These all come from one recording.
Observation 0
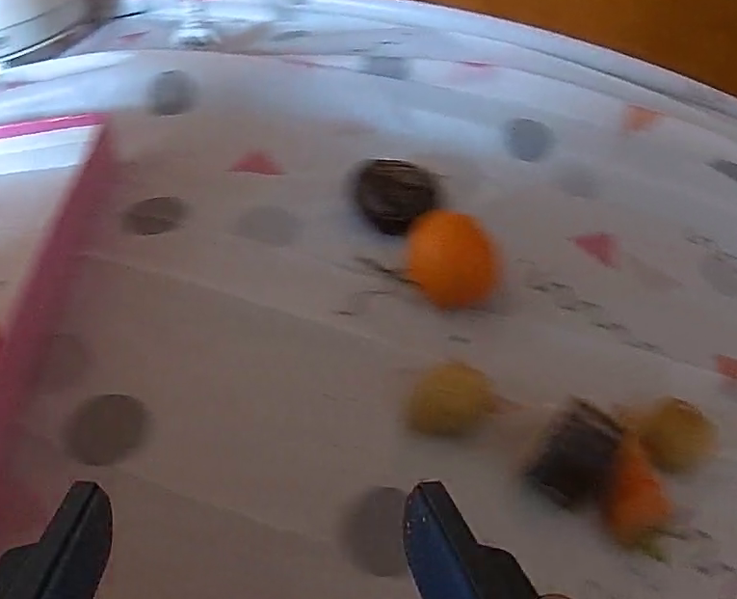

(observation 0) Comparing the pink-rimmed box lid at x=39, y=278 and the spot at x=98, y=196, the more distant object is the spot at x=98, y=196.
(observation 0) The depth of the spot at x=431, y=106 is 13.4 inches.
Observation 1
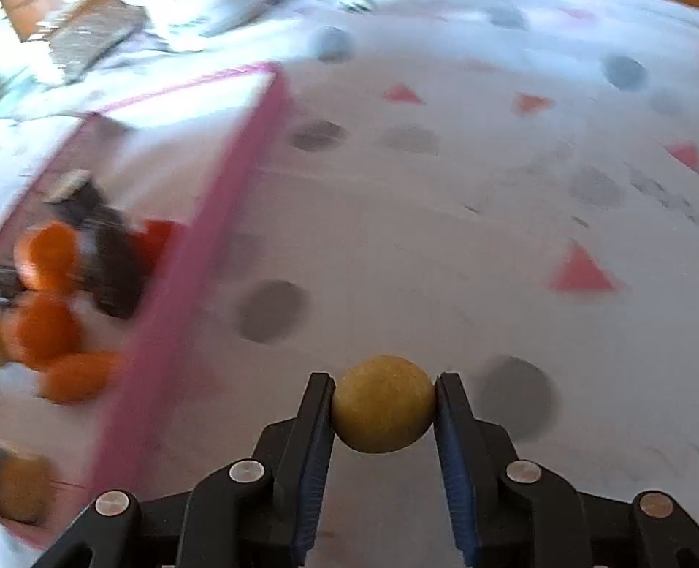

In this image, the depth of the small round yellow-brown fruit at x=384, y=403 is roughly 4.1 inches.
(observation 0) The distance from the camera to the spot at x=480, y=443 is 7.9 inches.
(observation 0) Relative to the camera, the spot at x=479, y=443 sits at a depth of 7.9 inches.
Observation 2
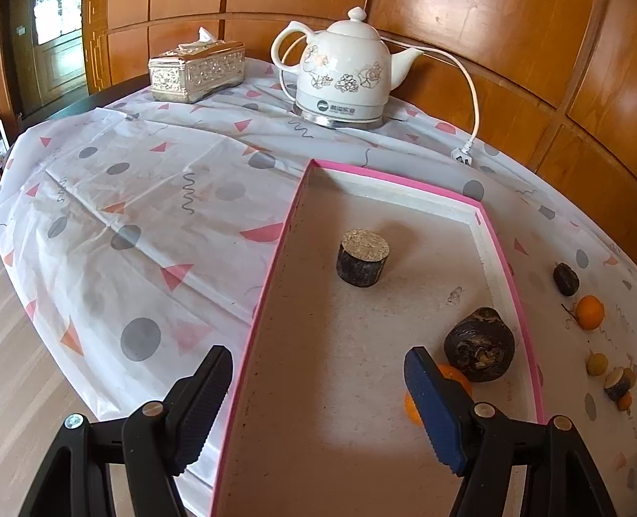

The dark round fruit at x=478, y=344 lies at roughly 6.0 inches from the camera.
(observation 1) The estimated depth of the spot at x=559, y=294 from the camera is 6.4 inches.
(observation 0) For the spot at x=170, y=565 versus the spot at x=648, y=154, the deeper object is the spot at x=648, y=154.
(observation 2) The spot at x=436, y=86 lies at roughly 16.7 inches from the camera.
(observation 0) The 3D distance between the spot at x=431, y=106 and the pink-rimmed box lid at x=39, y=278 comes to 9.4 inches.
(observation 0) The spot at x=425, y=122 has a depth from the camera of 13.3 inches.
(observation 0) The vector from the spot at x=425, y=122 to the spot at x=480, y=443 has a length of 8.1 inches.
